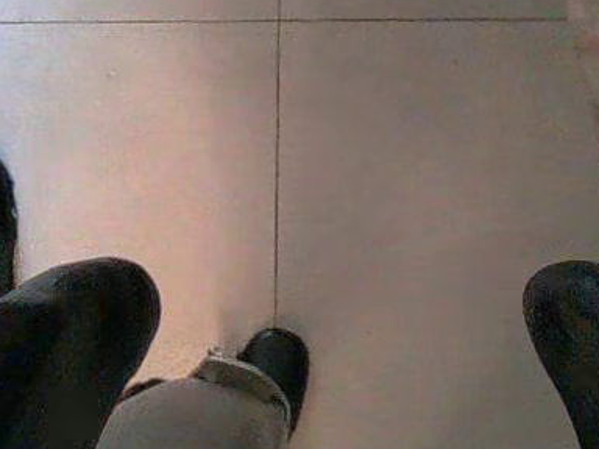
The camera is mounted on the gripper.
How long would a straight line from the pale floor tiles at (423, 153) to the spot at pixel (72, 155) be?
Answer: About 346 millimetres.
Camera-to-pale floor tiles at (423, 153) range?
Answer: About 607 millimetres.
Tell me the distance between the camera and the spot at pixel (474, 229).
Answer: About 609 millimetres.
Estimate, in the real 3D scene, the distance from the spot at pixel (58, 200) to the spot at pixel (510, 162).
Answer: About 447 millimetres.
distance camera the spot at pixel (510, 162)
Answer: About 609 millimetres.
